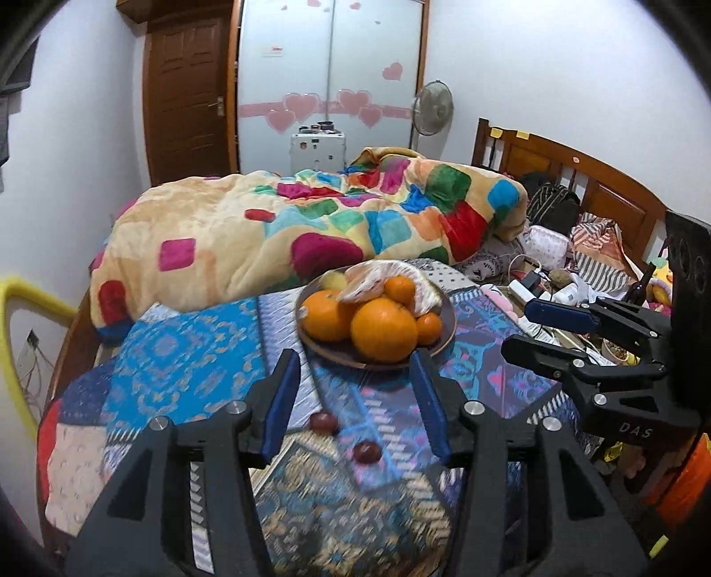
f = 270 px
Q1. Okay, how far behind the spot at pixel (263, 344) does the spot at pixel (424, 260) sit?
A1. 153 millimetres

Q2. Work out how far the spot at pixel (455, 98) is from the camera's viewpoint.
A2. 1575 millimetres

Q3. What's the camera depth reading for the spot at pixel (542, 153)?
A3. 1082 millimetres

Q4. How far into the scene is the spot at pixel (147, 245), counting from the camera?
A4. 507 millimetres

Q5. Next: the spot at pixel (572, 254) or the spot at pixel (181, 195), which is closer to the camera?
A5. the spot at pixel (181, 195)

